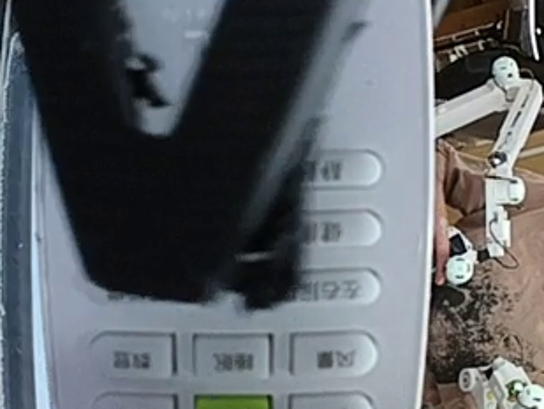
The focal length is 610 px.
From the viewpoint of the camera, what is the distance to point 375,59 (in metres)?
0.08

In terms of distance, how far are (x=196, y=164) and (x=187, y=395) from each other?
4.1 centimetres

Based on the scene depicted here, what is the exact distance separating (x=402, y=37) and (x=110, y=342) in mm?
57

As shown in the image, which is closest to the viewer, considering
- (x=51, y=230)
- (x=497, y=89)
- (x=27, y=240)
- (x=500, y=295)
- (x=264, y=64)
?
(x=264, y=64)

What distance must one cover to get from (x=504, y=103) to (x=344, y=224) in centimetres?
101.4

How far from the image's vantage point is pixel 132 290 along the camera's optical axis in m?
0.06

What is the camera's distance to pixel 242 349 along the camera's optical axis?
0.08 metres

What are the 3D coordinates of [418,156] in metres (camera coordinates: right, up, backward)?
(0.020, 0.006, -0.079)

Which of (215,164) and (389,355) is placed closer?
(215,164)

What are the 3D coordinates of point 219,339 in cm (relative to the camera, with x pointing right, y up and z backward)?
(-0.7, -1.8, -8.0)

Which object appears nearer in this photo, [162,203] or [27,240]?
[162,203]

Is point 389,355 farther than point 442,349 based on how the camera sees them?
No

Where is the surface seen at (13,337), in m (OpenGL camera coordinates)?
(-0.137, -0.075, -0.300)

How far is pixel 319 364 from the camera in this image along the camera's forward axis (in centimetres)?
8.2

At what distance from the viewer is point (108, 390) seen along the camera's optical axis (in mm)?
81

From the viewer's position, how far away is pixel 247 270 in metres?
0.08

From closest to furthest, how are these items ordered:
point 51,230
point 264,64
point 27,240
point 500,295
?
1. point 264,64
2. point 51,230
3. point 27,240
4. point 500,295

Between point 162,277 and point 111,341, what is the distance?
28mm

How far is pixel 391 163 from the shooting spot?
79 mm

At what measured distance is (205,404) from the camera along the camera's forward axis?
8.2 cm

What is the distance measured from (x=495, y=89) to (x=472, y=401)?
0.52 m

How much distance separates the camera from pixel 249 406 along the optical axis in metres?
0.08

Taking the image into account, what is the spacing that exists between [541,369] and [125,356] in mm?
923
